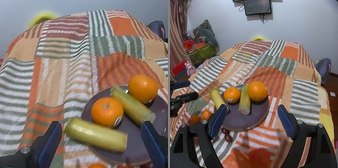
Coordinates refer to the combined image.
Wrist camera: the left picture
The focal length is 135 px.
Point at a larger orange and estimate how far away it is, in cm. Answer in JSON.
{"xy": [142, 88], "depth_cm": 26.4}
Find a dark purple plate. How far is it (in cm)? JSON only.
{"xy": [163, 120], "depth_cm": 26.1}
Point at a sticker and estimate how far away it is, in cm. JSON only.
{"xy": [118, 121], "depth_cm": 24.3}
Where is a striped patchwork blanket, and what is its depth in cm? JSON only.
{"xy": [62, 69], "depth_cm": 39.4}
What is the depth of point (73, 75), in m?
0.350
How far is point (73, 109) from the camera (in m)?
0.280
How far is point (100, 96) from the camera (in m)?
0.310
